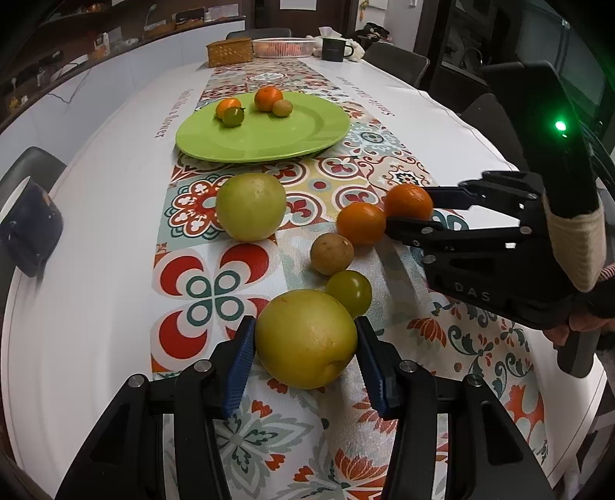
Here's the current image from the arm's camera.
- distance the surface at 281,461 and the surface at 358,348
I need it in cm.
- 8.0 centimeters
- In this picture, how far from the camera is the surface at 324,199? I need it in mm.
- 199 millimeters
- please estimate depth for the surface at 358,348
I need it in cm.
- 10.2 centimeters
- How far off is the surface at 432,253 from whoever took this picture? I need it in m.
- 0.118 meters
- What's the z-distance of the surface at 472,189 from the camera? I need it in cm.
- 13.7 centimeters
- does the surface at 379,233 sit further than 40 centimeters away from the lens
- no
